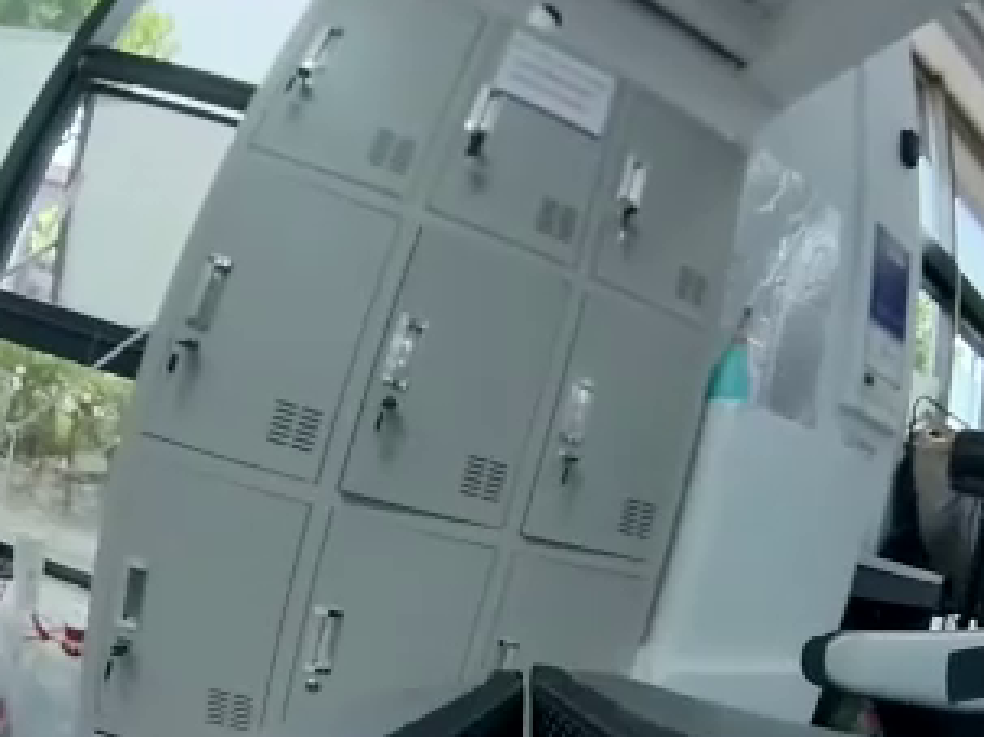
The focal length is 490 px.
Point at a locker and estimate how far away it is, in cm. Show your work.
Position in the image: (475, 323)
Edges: (420, 507), (500, 247)
Size in the image = √((500 − 420)² + (507 − 247)²) = 272 px
Actual size ≈ 42.8 cm
Distance = focal length × actual size / size in the image = 490 × 42.8 / 272 = 77.1 cm
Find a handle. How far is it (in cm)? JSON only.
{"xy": [323, 634], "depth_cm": 67.6}
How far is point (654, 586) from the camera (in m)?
0.860
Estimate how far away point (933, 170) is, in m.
2.483
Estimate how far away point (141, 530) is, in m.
0.593
